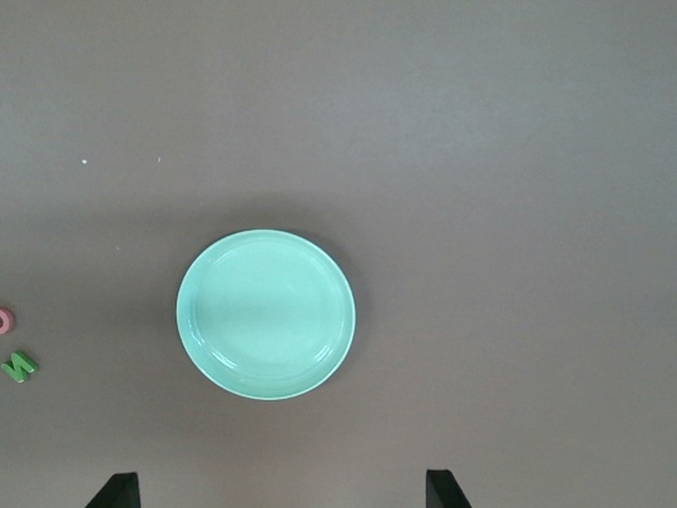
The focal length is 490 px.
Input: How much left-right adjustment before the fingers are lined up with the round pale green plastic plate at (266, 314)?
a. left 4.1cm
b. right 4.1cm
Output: a.
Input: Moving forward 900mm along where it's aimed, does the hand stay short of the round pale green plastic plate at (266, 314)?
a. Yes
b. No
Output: b.
